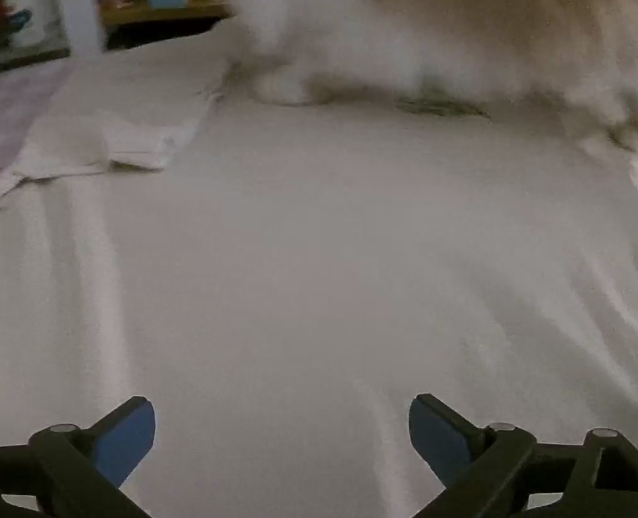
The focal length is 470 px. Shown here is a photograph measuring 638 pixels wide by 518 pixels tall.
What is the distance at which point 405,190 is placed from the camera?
0.292m

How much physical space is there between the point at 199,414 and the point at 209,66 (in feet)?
1.126

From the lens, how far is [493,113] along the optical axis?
37.7 cm

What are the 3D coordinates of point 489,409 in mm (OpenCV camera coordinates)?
(75, 63, 189)

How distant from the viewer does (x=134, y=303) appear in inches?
8.53

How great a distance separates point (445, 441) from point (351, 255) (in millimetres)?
148

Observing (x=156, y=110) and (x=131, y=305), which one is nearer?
(x=131, y=305)

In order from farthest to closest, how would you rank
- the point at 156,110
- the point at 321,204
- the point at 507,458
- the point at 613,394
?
the point at 156,110
the point at 321,204
the point at 613,394
the point at 507,458

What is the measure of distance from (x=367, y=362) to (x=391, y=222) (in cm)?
9.6

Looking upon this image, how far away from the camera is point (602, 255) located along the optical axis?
0.862ft

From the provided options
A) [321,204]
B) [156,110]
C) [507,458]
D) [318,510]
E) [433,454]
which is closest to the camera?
[507,458]

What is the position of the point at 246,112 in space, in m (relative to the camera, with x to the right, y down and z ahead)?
(-0.055, -0.114, 0.353)

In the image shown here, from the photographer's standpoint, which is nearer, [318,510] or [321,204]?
[318,510]

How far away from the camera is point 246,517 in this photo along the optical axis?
152mm

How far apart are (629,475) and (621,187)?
328 mm

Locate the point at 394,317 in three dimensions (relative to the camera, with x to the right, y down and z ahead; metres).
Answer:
(0.036, 0.027, 0.221)

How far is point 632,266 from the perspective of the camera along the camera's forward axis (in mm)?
258

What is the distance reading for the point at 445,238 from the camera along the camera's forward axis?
0.860 feet

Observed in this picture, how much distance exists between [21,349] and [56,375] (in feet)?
0.090

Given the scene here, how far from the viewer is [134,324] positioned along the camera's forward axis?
20.8 centimetres

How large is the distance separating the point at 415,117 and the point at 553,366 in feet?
0.741

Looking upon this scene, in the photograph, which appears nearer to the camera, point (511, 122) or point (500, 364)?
point (500, 364)

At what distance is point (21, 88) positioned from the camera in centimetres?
40.4
